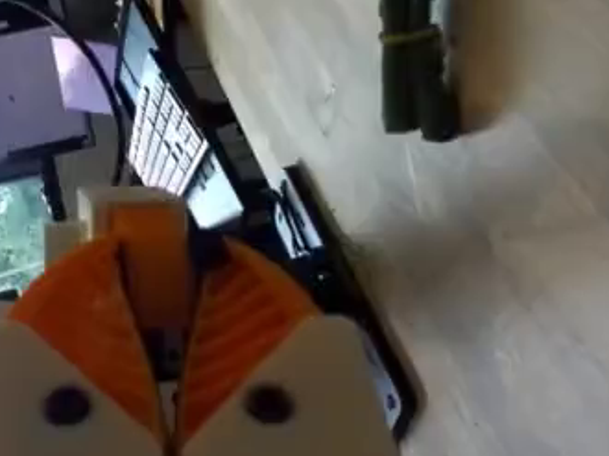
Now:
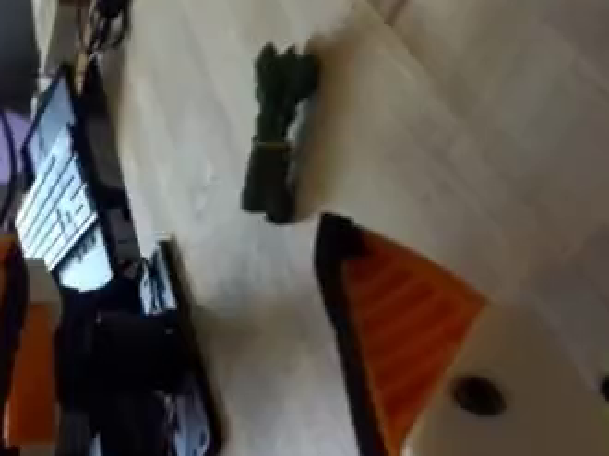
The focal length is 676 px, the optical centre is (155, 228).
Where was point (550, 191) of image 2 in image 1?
out of view
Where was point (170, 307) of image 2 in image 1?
[316, 244]
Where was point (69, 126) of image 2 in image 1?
[152, 52]
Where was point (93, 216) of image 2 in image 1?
[204, 144]
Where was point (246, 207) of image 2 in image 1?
[391, 128]
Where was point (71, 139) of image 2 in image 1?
[157, 65]
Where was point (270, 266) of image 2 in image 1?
[441, 193]
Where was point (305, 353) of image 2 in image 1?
[516, 303]
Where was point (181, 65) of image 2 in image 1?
out of view
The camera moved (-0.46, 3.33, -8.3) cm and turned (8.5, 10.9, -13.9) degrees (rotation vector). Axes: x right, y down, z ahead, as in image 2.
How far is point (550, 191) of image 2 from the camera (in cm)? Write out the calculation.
Match in image 1: out of view, so can't triangulate
Depth by eye ≈ 23.8 cm
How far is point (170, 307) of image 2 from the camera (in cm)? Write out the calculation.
Match in image 1: (316, 244)
Lens distortion: small
Corrected for the turn = (316, 244) rotated by (-8.5, -10.9, 13.9) degrees = (167, 366)
Shift in y = 366 - 307 = 59 px
Pixels from centre = 366 - 228 = 138 px
Depth = (focal length × move down - pixels from centre × move ahead) / shift = (676 × 3.33 - 138 × (-8.3)) / 59 = (2251.08 - (-1145.4)) / 59 = 3396.48 / 59 = 57.6 cm
